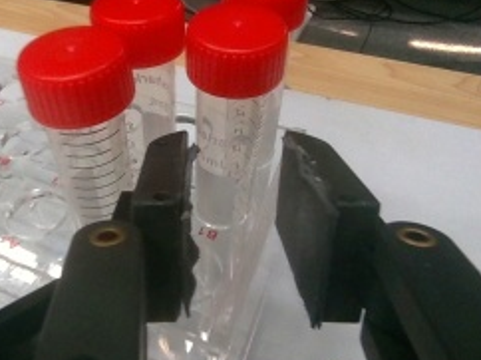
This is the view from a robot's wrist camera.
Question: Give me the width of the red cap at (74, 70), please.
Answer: 2.0 cm

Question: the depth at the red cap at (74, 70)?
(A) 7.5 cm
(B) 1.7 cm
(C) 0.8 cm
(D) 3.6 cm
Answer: (A) 7.5 cm

